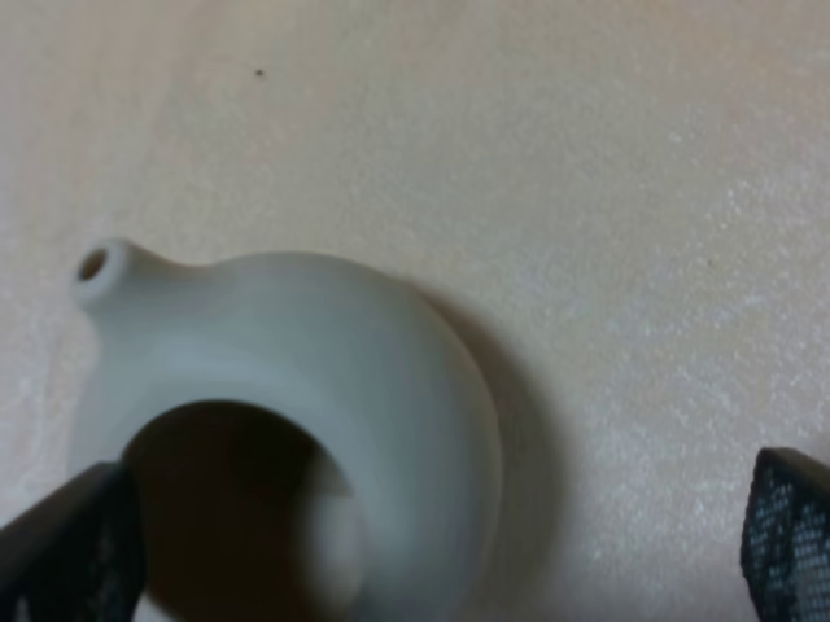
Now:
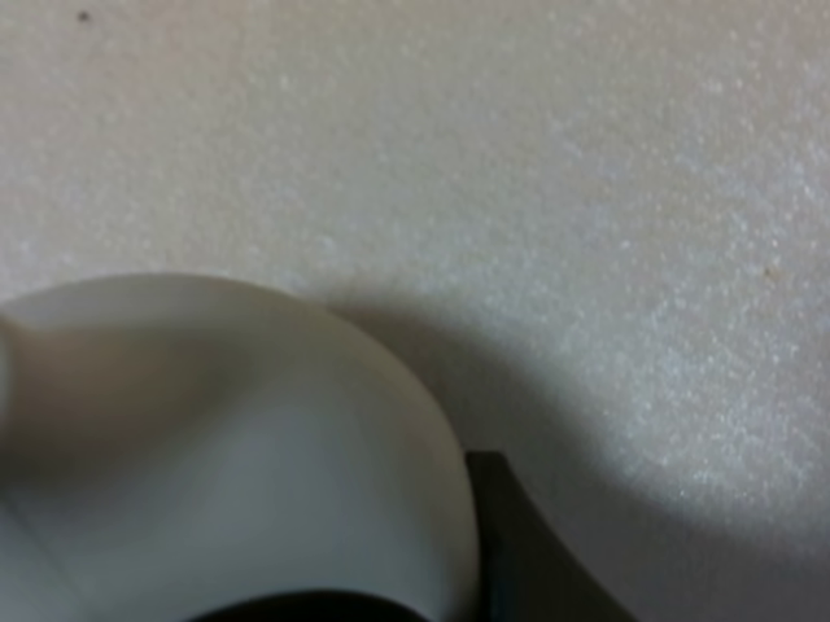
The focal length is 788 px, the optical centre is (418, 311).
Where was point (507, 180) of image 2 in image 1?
[536, 195]
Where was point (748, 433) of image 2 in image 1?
[698, 379]
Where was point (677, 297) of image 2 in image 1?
[649, 280]
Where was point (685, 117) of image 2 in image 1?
[656, 157]
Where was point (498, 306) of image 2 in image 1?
[526, 283]
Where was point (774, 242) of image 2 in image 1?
[715, 243]
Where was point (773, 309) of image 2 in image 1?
[714, 289]
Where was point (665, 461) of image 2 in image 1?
[639, 400]
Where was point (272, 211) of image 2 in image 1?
[373, 210]
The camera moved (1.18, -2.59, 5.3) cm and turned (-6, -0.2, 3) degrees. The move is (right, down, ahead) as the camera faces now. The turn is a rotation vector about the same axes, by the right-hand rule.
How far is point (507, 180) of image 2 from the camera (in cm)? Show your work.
Same point in image 1: (536, 195)
Lens distortion: small
Without the rotation = (536, 195) rotated by (6, 0.2, -3) degrees = (533, 103)
Disparity in y = 103 - 180 = -77 px
Pixels from centre = 103 - 311 = -208 px
Depth = (focal length · move down - pixels from centre · move ahead) / disparity = (788 · (-2.59) - (-208) · 5.3) / (-77) = (-2040.92 - (-1102.4)) / (-77) = -938.52 / (-77) = 12.2 cm
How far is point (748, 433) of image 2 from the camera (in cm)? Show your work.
Same point in image 1: (698, 379)
Lens distortion: small
Without the rotation = (698, 379) rotated by (6, 0.2, -3) degrees = (701, 282)
Disparity in y = 282 - 433 = -151 px
Pixels from centre = 282 - 311 = -29 px
Depth = (focal length · move down - pixels from centre · move ahead) / disparity = (788 · (-2.59) - (-29) · 5.3) / (-151) = (-2040.92 - (-153.7)) / (-151) = -1887.22 / (-151) = 12.5 cm
